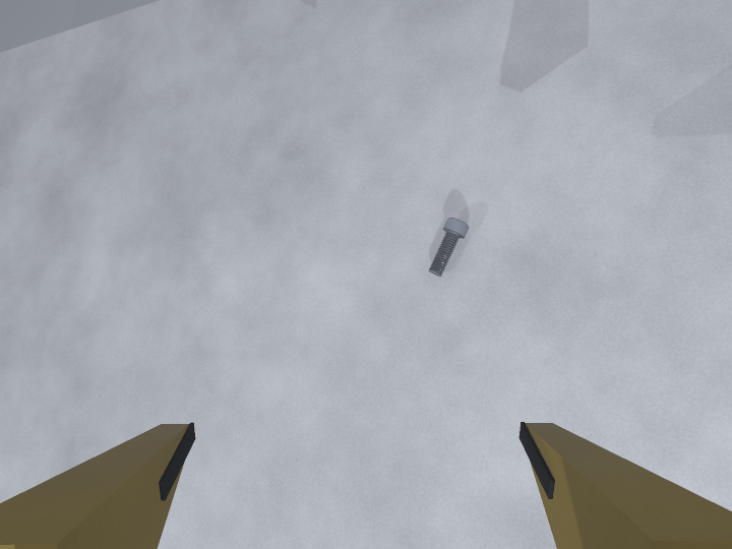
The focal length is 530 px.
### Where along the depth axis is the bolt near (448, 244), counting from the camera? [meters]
0.209 m.

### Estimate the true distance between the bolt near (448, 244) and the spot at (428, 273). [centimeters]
1.5 cm.

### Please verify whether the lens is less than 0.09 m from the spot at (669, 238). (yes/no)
No.

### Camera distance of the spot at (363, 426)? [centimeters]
21.2 cm.

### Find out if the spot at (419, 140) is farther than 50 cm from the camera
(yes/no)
No.

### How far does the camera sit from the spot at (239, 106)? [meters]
0.276 m.

